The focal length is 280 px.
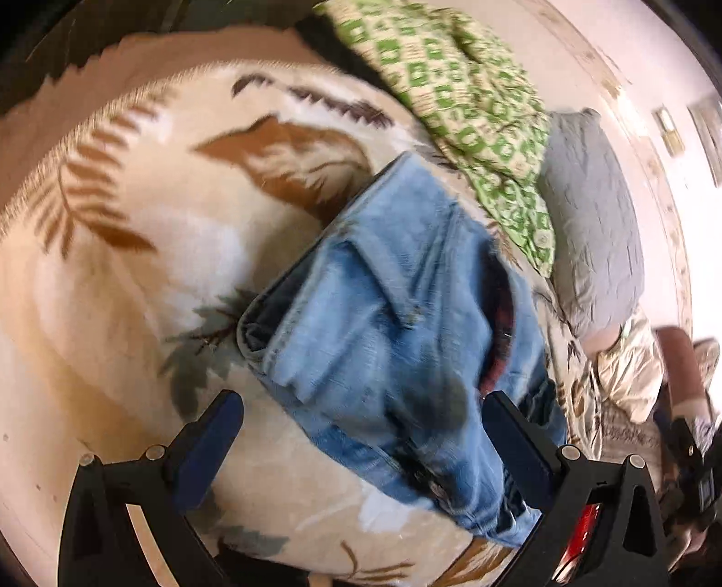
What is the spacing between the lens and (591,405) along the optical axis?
550 millimetres

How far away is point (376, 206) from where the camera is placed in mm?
130

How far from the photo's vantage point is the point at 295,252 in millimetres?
159

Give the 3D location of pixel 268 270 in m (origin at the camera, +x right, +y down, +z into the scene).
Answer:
(-0.049, -0.013, 0.145)

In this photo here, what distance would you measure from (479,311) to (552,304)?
1.711ft

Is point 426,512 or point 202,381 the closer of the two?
point 202,381

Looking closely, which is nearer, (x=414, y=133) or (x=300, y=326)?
(x=300, y=326)

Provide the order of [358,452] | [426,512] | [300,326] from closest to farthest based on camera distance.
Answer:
1. [300,326]
2. [358,452]
3. [426,512]

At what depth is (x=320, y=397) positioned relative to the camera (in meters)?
0.109

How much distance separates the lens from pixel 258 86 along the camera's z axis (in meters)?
0.190

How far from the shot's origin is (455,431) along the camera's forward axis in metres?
0.109

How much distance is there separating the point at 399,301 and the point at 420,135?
0.359 metres

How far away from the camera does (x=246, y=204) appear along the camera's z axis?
0.491 feet

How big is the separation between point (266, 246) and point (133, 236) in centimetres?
7.5

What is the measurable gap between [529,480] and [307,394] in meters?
0.088

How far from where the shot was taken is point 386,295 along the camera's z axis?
0.385 feet

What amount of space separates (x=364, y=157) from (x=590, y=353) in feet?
3.072

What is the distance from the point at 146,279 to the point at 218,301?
0.039 m

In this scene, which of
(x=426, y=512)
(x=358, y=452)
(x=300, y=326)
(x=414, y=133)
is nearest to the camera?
(x=300, y=326)

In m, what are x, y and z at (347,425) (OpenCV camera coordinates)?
(-0.006, 0.059, 0.117)

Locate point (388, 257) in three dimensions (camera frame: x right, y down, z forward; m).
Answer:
(0.012, -0.015, 0.120)

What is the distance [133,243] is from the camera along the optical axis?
105 mm

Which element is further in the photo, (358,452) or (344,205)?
(344,205)
